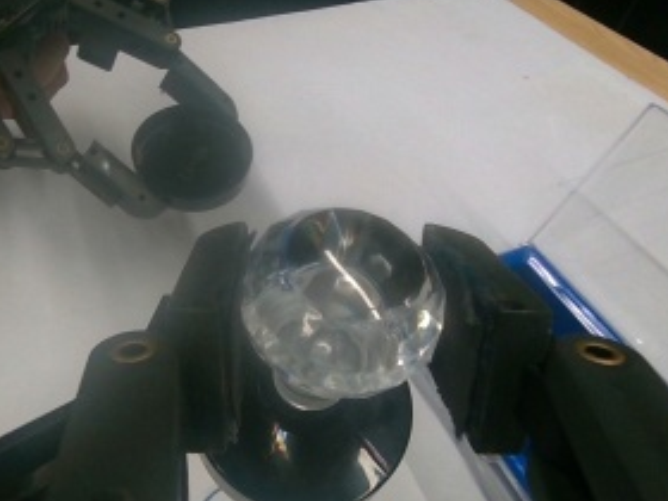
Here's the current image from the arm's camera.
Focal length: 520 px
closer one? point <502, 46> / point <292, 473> point <292, 473>
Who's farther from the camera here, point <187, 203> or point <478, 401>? point <187, 203>
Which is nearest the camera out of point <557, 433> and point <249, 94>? point <557, 433>
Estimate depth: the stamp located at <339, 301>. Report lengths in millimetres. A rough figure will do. 82
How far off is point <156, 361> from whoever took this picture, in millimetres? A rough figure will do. 67
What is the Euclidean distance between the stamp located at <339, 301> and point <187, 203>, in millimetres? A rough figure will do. 154
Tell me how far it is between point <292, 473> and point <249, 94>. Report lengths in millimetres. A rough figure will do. 320
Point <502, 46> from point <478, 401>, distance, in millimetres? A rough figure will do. 441
